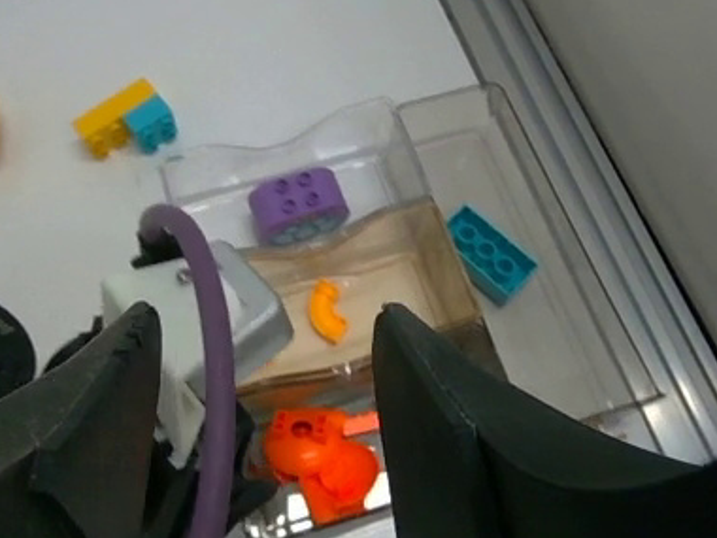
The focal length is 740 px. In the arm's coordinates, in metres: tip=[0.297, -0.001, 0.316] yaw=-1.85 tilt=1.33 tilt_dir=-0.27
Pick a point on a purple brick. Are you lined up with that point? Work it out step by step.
Purple brick: at (297, 208)
Spot straight below the gripper: (298, 505)
Gap right in the picture ≈ 0.004 m
Gap up in the picture ≈ 0.175 m
Picture right, in the arm's axes = (cos(yaw), sin(yaw)) = (cos(-1.85), sin(-1.85)) = (-0.276, -0.961)
Picture up, in the arm's axes = (-sin(yaw), cos(yaw)) = (0.961, -0.276)
Move = gap right × picture right + gap up × picture up = 0.004 × (-0.276, -0.961) + 0.175 × (0.961, -0.276) = (0.167, -0.052) m
Target = tip + move = (0.297, -0.001) + (0.167, -0.052) = (0.464, -0.053) m
Distance to move = √(0.167² + (-0.052)²) = 0.175 m
Lined up (within 0.02 m)? 0.175 ≥ 0.02, so no
